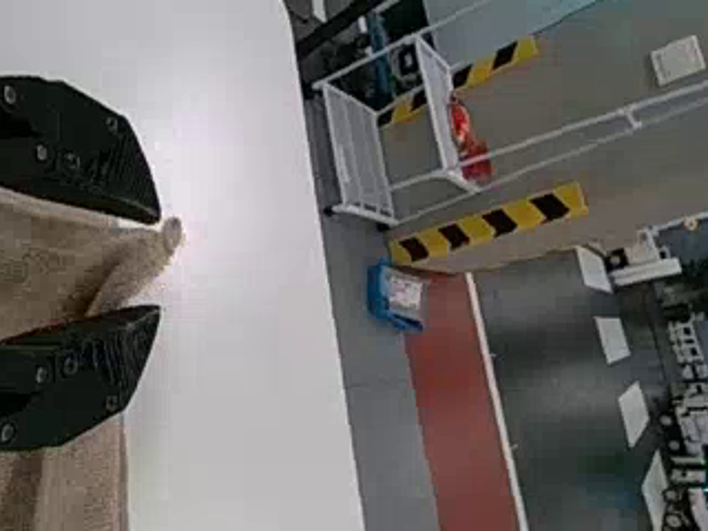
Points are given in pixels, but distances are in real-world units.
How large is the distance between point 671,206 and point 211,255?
215.3 cm

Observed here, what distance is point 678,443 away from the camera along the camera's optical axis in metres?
7.745

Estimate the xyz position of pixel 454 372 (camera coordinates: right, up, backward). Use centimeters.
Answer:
(49.7, -53.6, -242.8)

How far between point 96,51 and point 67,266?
134mm

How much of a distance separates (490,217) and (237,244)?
5.587ft

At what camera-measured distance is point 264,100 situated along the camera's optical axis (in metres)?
0.373

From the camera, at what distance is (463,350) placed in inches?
101.66

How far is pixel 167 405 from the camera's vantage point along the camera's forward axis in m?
0.243

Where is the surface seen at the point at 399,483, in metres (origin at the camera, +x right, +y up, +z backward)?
(0.164, -0.802, -1.773)

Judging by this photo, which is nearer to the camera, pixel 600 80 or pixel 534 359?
pixel 600 80

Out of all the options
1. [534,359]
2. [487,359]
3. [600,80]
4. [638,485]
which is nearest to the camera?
[600,80]

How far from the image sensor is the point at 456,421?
7.546 feet

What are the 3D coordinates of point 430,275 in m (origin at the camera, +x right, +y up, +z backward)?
(0.386, -0.051, -2.494)

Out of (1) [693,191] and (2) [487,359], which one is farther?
(2) [487,359]

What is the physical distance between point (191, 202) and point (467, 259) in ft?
7.017

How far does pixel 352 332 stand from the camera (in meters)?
1.782

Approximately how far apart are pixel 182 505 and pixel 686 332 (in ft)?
51.663

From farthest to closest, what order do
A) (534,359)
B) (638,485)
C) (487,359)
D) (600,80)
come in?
1. (638,485)
2. (534,359)
3. (487,359)
4. (600,80)

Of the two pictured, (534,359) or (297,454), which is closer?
(297,454)

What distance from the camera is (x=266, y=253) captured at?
33.0cm

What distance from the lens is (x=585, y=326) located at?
5295 millimetres

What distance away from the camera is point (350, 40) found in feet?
7.555

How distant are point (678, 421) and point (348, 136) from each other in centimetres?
823.4
